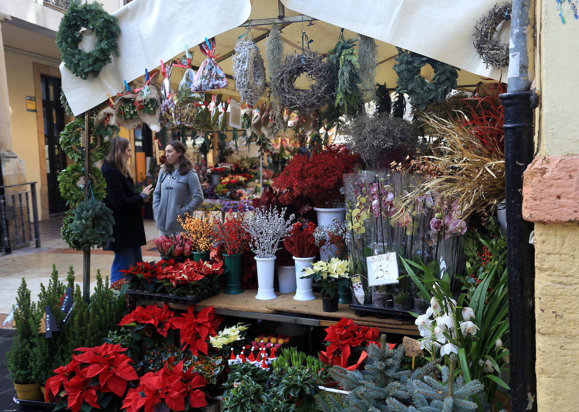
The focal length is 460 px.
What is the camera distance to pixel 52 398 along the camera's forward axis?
2680mm

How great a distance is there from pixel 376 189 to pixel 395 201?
0.41ft

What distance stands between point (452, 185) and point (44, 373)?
2626 mm

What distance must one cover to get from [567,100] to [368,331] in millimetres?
1491

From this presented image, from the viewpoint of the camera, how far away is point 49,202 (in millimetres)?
11148

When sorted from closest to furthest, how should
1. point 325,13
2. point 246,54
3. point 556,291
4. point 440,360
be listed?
point 556,291, point 440,360, point 325,13, point 246,54

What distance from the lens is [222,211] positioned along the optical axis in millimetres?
7477

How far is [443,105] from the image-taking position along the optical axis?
3057mm

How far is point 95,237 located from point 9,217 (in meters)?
5.35

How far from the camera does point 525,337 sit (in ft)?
5.54

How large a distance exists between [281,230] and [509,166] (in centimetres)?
156

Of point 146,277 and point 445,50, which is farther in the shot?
point 146,277

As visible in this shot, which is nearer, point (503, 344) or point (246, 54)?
point (503, 344)

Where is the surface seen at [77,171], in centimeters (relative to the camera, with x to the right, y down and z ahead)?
(-153, -25, 330)

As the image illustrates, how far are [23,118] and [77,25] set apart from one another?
8493mm

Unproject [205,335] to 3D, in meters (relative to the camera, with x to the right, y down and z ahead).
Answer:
(-0.52, 0.80, 2.82)

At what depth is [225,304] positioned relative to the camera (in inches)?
115

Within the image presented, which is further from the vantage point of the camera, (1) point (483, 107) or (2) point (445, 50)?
(1) point (483, 107)

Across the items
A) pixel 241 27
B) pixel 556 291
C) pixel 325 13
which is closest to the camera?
pixel 556 291

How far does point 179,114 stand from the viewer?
388 centimetres

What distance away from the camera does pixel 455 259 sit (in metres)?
2.49

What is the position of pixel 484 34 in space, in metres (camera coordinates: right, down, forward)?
(0.91, -0.80, 2.12)

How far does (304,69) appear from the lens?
290 centimetres
